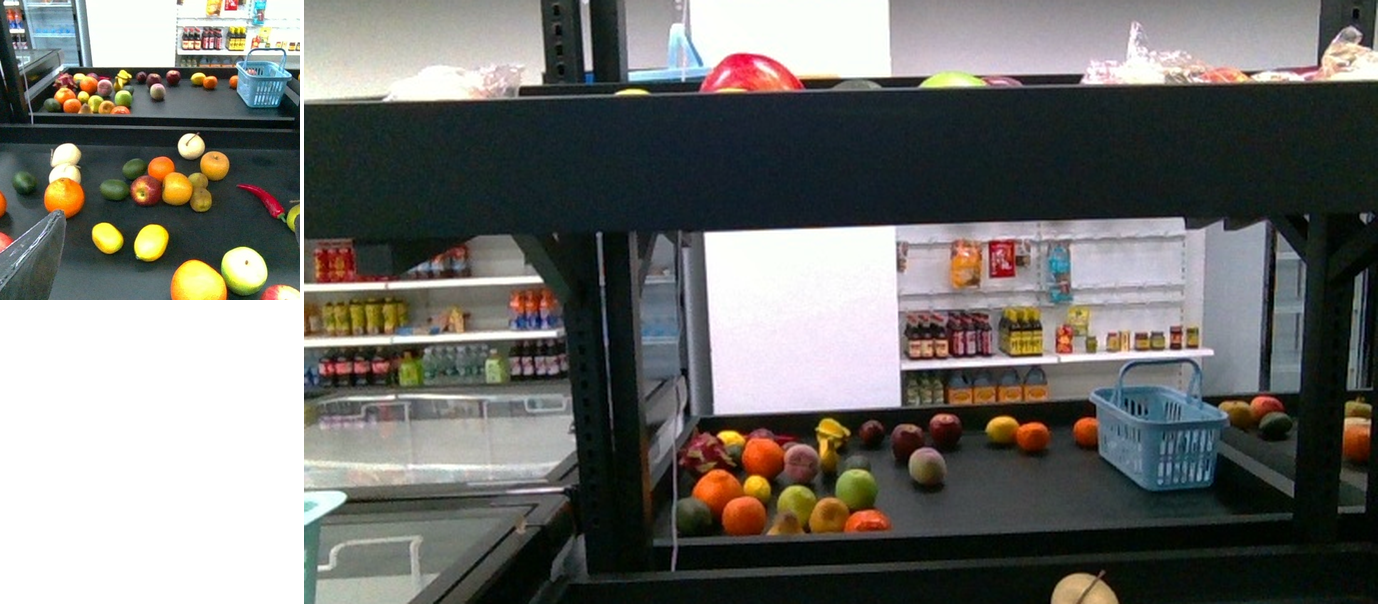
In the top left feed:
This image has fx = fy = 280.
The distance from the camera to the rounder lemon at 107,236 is 60.0 cm.
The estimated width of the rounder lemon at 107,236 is 7.7 cm.
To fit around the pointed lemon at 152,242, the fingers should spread 6.8 cm.
